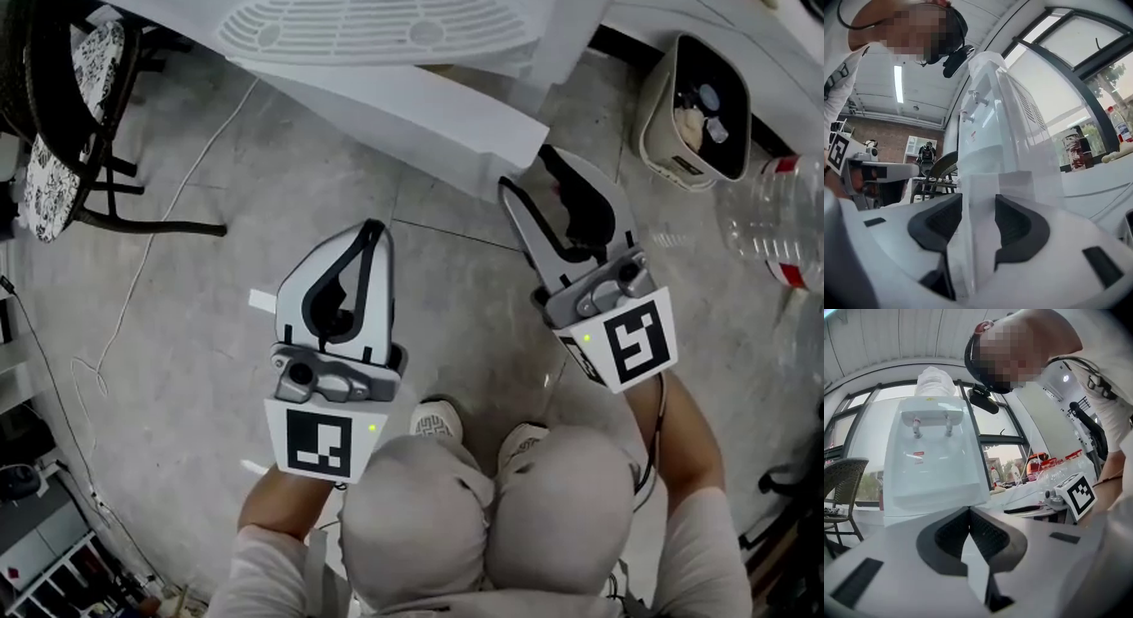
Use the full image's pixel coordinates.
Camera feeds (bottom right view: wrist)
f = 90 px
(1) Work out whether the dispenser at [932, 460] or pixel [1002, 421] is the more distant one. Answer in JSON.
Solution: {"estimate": "pixel [1002, 421]"}
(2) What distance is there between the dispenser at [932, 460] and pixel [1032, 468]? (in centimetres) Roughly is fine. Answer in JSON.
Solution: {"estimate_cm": 114}
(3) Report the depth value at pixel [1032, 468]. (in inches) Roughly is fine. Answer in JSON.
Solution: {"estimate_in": 42}
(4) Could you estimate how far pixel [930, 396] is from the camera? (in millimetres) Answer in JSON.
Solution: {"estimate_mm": 302}
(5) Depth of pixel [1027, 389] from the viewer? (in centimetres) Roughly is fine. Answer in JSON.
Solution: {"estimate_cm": 122}
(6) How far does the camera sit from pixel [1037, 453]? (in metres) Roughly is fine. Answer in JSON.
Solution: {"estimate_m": 1.18}
